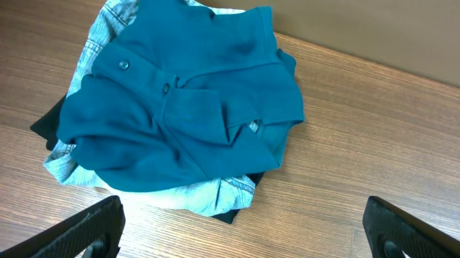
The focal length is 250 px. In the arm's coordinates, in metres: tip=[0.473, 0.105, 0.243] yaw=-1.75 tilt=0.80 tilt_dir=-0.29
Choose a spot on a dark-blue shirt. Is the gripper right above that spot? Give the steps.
Dark-blue shirt: at (184, 97)
Spot straight below the gripper: (225, 208)
Error right in the image ≈ -0.048 m
Error up in the image ≈ 0.108 m
Image right, in the arm's axes = (cos(yaw), sin(yaw)) = (cos(-1.75), sin(-1.75)) = (-0.178, -0.984)
Image up, in the arm's axes = (-sin(yaw), cos(yaw)) = (0.984, -0.178)
Move = error right * image right + error up * image up = -0.048 * (-0.178, -0.984) + 0.108 * (0.984, -0.178) = (0.115, 0.028) m
New position = tip + move = (0.473, 0.105) + (0.115, 0.028) = (0.588, 0.133) m
Distance to move = sqrt(0.115^2 + 0.028^2) = 0.118 m
Lined up (within 0.02 m)? 0.118 >= 0.02, so no
